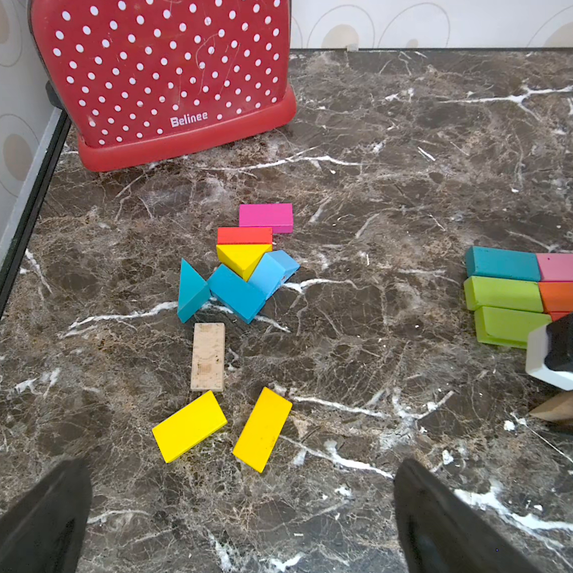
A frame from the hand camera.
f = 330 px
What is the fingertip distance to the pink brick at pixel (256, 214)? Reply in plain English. roughly 0.310 m
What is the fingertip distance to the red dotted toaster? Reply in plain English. roughly 0.357 m
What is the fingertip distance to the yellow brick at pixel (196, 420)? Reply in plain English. roughly 0.210 m
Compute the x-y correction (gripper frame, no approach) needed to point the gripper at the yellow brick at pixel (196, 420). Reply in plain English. The gripper should go 0.036 m left and 0.142 m down.
